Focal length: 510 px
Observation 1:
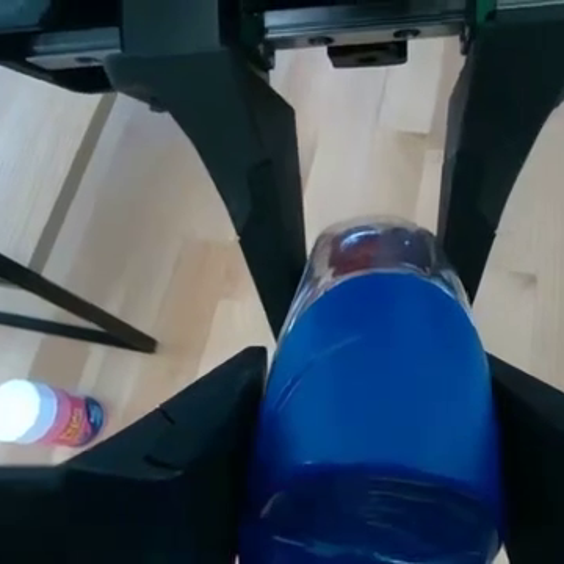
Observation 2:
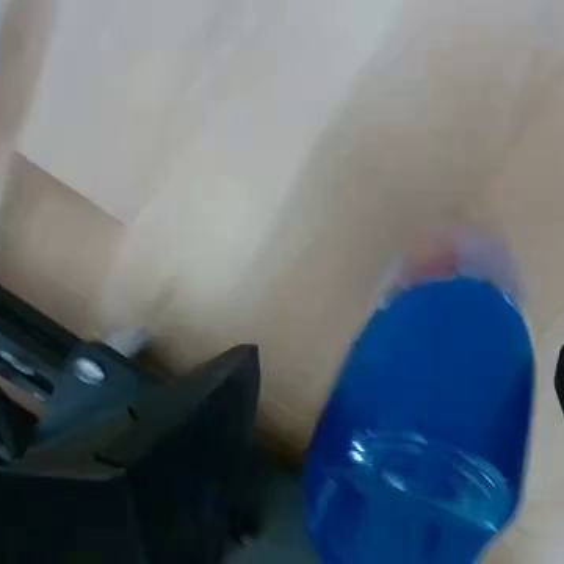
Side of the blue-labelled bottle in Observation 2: right.
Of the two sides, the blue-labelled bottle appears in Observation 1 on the right.
